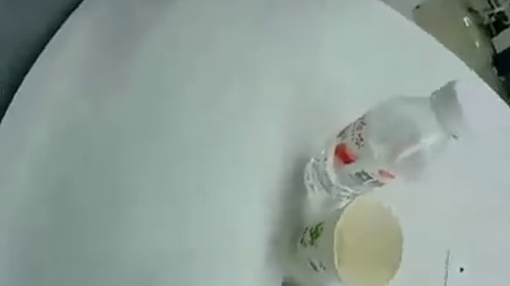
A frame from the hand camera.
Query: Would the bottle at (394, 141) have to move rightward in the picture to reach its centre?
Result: No.
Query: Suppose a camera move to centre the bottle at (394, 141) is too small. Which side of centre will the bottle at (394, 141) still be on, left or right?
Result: Right.
